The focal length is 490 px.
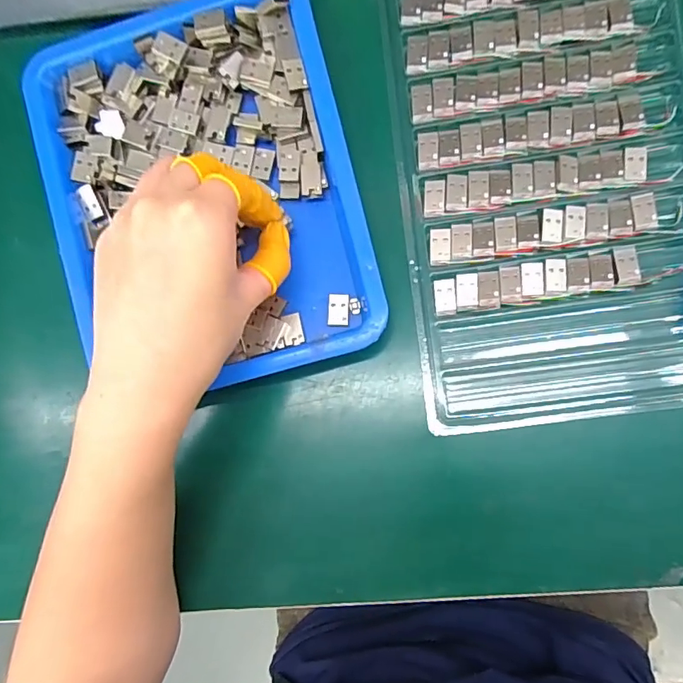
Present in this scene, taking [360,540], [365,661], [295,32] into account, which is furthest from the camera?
[365,661]

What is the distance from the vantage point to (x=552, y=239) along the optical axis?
10.88 inches

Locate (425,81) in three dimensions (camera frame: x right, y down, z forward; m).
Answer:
(0.051, -0.143, 0.308)

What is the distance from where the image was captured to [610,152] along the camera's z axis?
282 mm

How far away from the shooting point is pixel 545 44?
0.983 feet

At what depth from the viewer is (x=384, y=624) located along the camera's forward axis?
38.3cm

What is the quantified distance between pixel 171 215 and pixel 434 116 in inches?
6.63

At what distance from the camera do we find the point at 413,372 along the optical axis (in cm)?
28.4

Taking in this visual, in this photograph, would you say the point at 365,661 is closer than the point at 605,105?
No

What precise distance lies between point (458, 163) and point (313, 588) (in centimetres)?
26.0

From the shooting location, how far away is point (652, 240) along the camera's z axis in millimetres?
267

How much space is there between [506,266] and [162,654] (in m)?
0.299

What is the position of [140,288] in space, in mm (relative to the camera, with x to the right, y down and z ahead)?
(-84, -19, 223)

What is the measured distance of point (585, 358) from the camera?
0.878 feet

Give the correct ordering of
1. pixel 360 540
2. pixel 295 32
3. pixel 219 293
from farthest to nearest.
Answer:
pixel 295 32 > pixel 360 540 > pixel 219 293

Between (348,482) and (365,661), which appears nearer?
(348,482)

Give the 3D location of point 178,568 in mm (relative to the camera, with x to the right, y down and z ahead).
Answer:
(-97, 140, 283)

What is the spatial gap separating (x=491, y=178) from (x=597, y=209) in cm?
6.1

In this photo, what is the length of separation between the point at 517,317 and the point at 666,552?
157 millimetres

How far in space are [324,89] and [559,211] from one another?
0.478 ft

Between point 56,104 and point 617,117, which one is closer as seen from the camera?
point 617,117

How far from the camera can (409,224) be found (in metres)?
0.299

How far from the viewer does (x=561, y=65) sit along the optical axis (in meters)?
0.295
